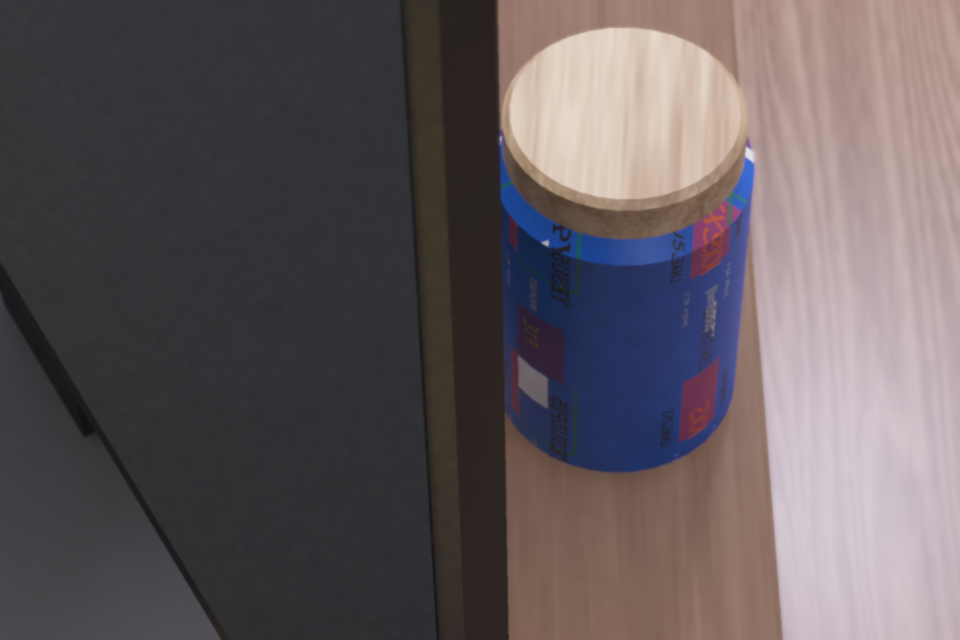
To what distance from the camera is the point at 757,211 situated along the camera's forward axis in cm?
166.4

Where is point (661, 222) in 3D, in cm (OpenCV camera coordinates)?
(4.5, -2.4, 66.9)

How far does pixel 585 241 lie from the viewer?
67.7 centimetres

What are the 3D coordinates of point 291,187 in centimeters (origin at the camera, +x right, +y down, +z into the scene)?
(-2.8, -2.0, 40.6)

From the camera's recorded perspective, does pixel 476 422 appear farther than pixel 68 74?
No

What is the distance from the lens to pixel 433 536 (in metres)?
0.42

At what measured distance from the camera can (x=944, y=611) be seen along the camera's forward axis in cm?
148.5

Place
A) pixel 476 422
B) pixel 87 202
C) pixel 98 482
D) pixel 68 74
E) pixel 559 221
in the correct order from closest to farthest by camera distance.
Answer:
1. pixel 476 422
2. pixel 68 74
3. pixel 87 202
4. pixel 559 221
5. pixel 98 482

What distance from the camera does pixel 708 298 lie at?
2.295 feet

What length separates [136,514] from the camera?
736 millimetres

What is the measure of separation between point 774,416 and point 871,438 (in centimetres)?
5.7

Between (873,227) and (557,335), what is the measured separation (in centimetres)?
97.5

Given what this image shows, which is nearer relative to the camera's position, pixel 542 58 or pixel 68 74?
pixel 68 74

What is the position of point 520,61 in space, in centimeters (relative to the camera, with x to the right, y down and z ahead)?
(1.3, -8.2, 85.2)

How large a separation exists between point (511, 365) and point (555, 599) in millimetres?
65

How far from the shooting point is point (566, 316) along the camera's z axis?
2.291ft

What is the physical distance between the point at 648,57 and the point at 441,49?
1.232 feet

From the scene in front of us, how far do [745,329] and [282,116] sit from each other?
40.7 centimetres

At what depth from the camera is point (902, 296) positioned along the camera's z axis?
1.62 metres

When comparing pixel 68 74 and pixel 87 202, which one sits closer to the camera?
pixel 68 74

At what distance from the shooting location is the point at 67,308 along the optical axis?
62.7cm

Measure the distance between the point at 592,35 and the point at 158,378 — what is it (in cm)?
18.6

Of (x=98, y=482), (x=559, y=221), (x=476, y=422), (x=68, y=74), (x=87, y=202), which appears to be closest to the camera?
(x=476, y=422)
